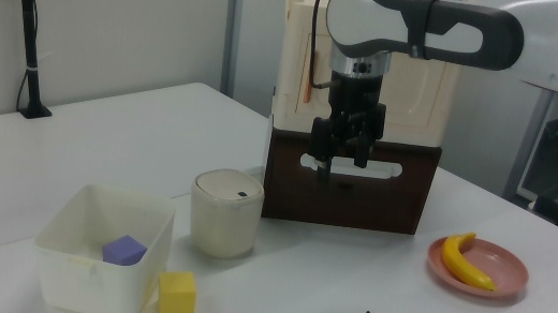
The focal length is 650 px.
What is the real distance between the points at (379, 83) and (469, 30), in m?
0.273
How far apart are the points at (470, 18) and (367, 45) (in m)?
0.133
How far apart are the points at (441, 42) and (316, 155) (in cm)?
30.5
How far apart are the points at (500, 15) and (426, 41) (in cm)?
8.2
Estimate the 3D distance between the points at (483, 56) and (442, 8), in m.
0.069
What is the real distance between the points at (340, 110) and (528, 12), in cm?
34.3
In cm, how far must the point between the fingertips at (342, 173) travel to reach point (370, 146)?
6.4
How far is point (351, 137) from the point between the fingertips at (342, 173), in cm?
6.6
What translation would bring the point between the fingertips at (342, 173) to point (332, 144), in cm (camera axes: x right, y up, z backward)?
-2.8, 3.7, 5.9
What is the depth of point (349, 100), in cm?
94.7
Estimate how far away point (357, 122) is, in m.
0.995
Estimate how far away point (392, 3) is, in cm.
73.2
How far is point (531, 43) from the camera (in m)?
0.646
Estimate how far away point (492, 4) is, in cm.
66.5
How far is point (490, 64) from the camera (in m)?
0.673
